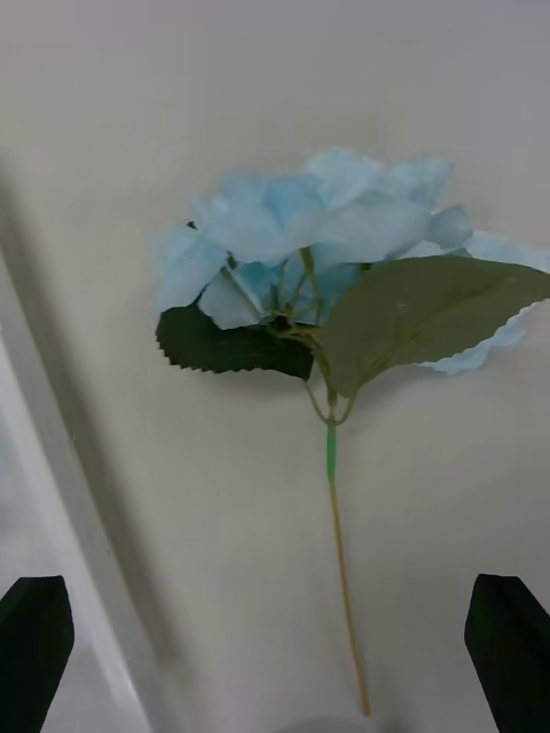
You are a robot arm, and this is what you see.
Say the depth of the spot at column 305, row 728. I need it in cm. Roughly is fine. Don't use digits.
Twenty-six centimetres.
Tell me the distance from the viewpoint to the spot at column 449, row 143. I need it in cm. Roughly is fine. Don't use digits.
Twenty-four centimetres.
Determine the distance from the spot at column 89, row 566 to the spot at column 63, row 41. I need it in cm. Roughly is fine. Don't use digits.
Twenty-eight centimetres.
